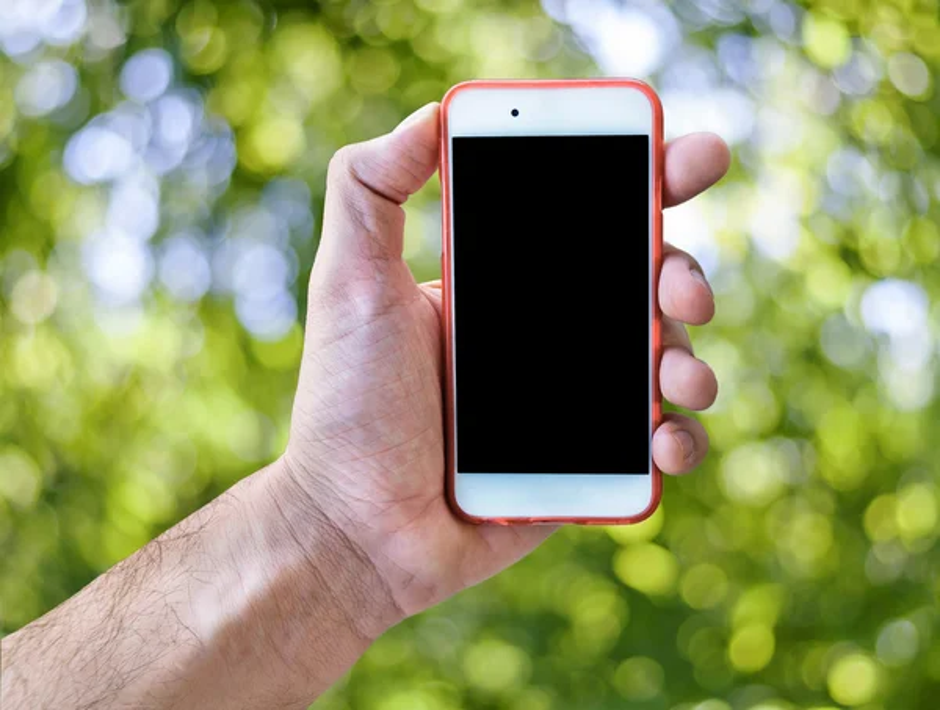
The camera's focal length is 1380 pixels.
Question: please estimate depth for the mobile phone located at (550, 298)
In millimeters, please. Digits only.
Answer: 465

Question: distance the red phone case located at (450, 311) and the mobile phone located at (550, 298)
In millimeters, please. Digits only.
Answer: 34

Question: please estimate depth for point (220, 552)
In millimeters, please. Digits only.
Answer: 470

